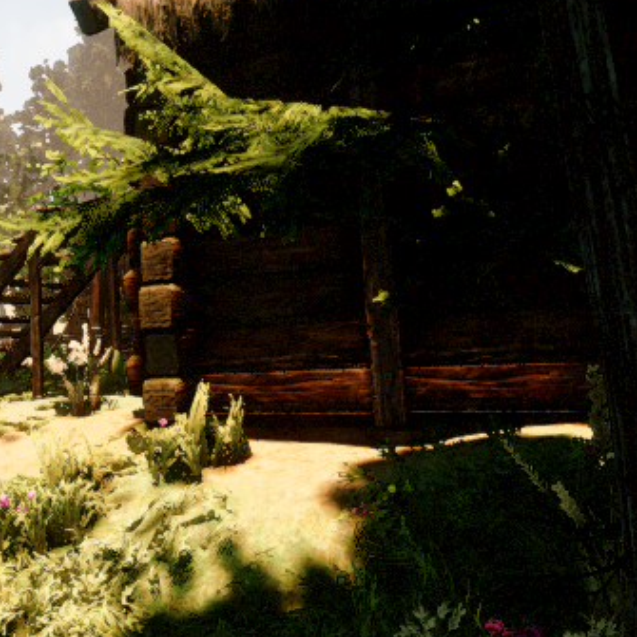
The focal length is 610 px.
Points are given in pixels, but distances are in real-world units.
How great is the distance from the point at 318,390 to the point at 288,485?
4.04ft

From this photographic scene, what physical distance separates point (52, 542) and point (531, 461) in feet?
9.01

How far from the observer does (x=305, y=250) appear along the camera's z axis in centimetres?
471

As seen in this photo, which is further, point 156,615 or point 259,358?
point 259,358

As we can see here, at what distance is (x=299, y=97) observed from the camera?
4.68 m

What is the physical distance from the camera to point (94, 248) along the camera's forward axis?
2242mm

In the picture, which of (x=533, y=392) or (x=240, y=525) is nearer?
(x=240, y=525)

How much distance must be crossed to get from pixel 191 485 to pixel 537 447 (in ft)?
6.52

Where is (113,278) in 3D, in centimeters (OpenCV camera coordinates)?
(-295, -58, 842)

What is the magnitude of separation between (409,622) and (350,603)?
129 centimetres

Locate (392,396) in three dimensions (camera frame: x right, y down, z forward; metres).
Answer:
(0.51, 0.54, 4.43)

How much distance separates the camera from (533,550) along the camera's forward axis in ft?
9.69

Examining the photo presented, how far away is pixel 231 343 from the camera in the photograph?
16.1 ft

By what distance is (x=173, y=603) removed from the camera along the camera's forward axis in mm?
2932

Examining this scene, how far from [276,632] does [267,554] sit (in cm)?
47

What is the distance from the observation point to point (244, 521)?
331 cm

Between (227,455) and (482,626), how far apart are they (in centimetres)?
228

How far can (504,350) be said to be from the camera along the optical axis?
431 cm

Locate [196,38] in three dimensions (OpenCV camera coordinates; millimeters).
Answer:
(-1048, -2394, 4967)

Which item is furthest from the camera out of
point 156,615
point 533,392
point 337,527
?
point 533,392

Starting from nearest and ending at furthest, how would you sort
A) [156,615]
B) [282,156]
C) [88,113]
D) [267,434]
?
[282,156]
[156,615]
[267,434]
[88,113]

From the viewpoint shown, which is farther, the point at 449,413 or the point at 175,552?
the point at 449,413

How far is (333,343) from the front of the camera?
183 inches
